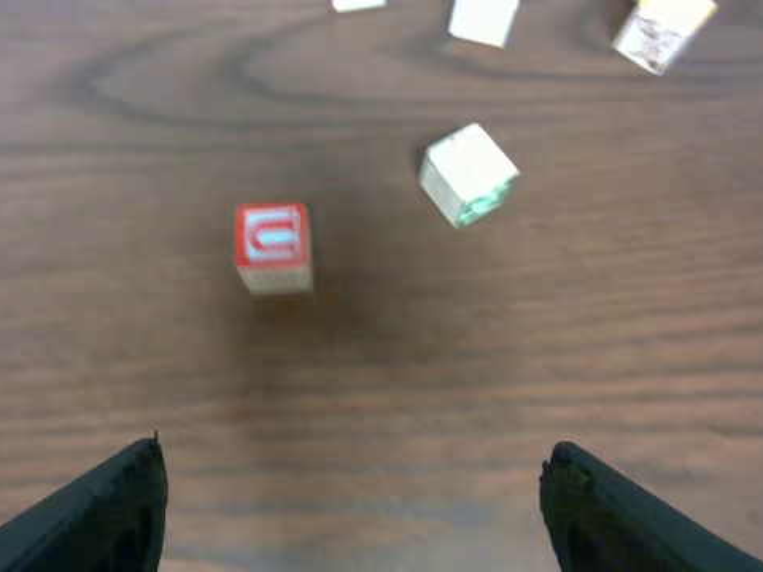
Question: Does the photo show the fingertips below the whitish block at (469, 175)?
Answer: Yes

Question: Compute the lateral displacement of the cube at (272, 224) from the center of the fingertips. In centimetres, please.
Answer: Left 3.6 centimetres

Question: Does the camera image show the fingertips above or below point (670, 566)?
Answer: Above

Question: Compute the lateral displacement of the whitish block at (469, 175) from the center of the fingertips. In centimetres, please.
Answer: Right 5.3 centimetres

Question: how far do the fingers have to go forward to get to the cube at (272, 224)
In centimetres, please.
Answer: Roughly 14.3 centimetres

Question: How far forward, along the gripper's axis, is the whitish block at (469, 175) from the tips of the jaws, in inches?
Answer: Roughly 6.5 inches

